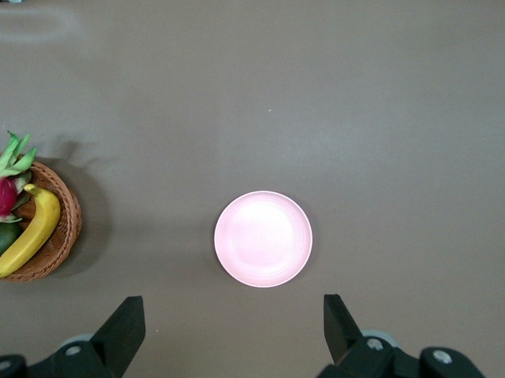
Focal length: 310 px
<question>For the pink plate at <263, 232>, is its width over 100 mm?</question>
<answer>yes</answer>
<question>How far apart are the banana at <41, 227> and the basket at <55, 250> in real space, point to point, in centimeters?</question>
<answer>approximately 5.6 cm</answer>
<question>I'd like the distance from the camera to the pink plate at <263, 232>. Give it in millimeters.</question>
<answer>approximately 632 mm</answer>
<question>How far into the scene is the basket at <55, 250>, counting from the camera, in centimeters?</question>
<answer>approximately 62.1 cm</answer>
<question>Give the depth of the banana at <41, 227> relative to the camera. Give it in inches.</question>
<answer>approximately 23.4 in</answer>
